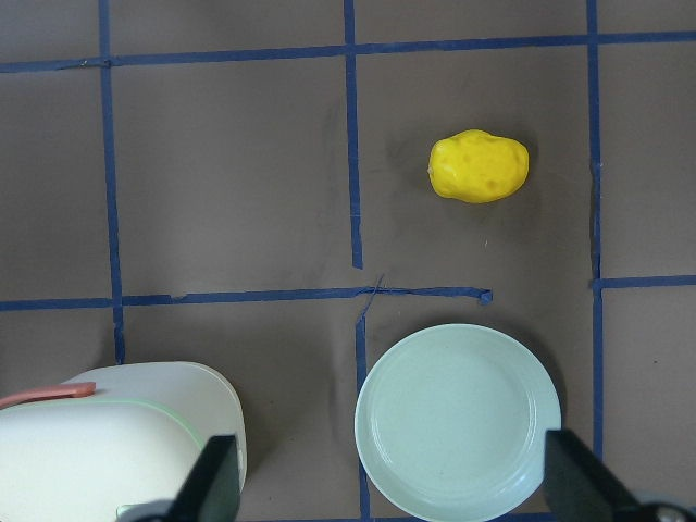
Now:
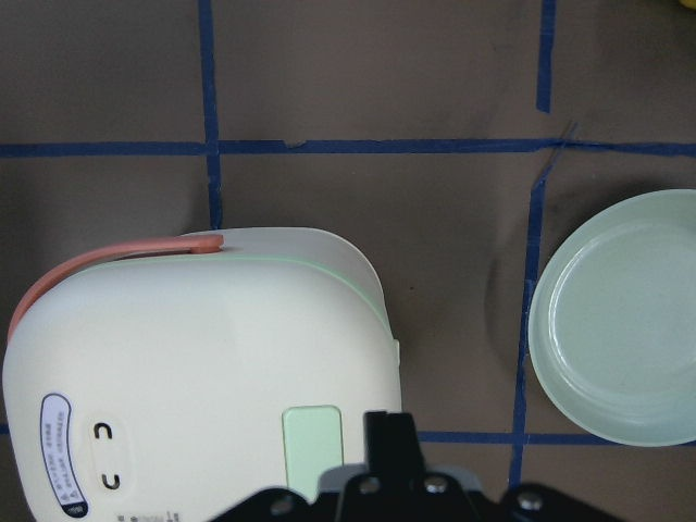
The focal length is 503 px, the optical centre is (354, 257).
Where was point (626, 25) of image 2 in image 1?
[410, 208]
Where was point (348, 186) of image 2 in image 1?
[219, 326]
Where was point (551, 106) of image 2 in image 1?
[363, 264]
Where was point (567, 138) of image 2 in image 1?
[377, 286]
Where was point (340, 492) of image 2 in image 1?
on the gripper
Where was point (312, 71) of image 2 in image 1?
[190, 245]
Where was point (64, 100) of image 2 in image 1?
[7, 270]
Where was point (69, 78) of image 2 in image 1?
[11, 255]
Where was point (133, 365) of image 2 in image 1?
[20, 480]
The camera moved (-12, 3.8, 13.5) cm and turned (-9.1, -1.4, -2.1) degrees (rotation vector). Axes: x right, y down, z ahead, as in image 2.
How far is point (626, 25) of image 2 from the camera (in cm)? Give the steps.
Match in image 1: (410, 208)
Lens distortion: small
Corrected for the turn = (410, 208) rotated by (9.1, 1.4, 2.1) degrees = (428, 128)
Disparity in x = 428 - 626 = -198 px
Pixels from centre = 428 - 354 = 74 px
Depth = (focal length × move right - pixels from centre × move ahead) / disparity = (503 × (-12) - 74 × 13.5) / (-198) = (-6036 - 999) / (-198) = -7035 / (-198) = 35.5 cm
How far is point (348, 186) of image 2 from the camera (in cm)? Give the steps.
Match in image 1: (219, 326)
Lens distortion: small
Corrected for the turn = (219, 326) rotated by (9.1, 1.4, 2.1) degrees = (232, 241)
Disparity in x = 232 - 348 = -116 px
Pixels from centre = 232 - 354 = -122 px
Depth = (focal length × move right - pixels from centre × move ahead) / disparity = (503 × (-12) - (-122) × 13.5) / (-116) = (-6036 - (-1647)) / (-116) = -4389 / (-116) = 37.8 cm
